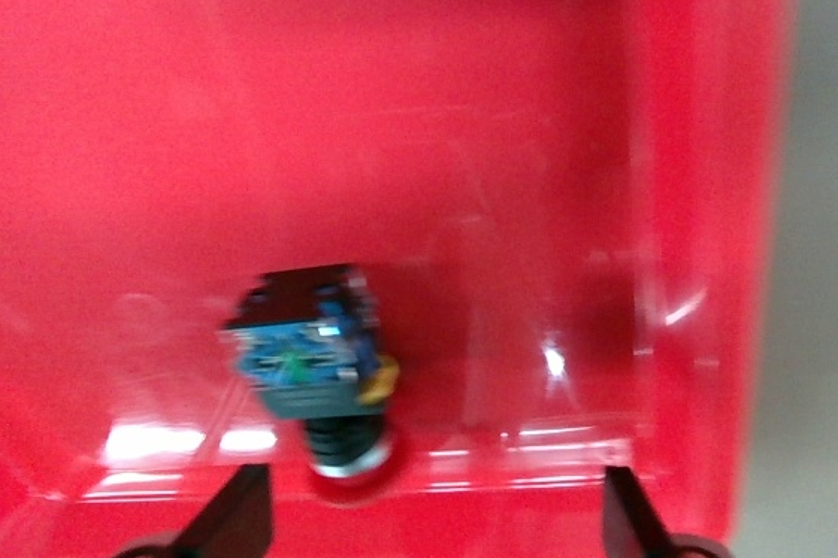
Operator: Which horizontal and vertical shift centers the end effector on the red tray at (x=505, y=105)?
a) right by 1.8 centimeters and up by 10.4 centimeters
b) right by 1.8 centimeters and down by 10.4 centimeters
Robot: a
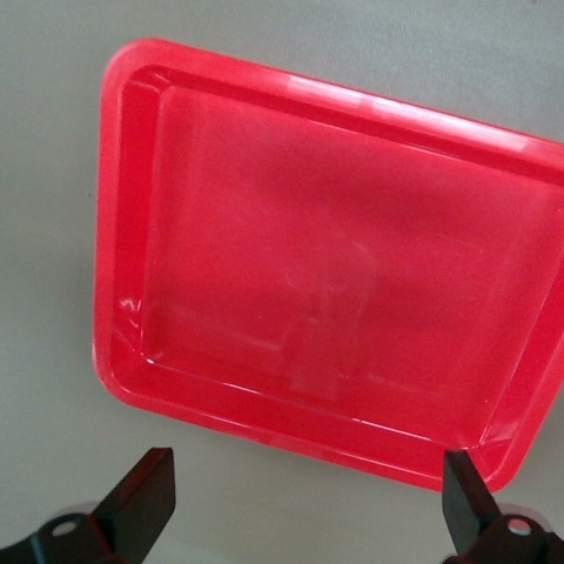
Operator: Which horizontal and vertical shift centers the end effector on the red tray at (x=347, y=276)?
a) right by 1.6 centimeters and down by 5.5 centimeters
b) right by 1.6 centimeters and up by 5.5 centimeters
Robot: b
